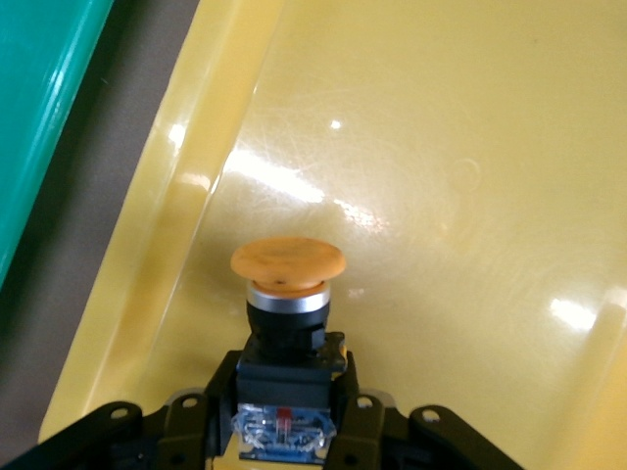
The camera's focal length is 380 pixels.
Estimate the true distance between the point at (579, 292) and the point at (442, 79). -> approximately 0.13 m
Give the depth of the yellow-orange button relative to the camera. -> approximately 0.13 m
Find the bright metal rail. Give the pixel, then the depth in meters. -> I'd need a view that shows the bright metal rail, and this one doesn't.
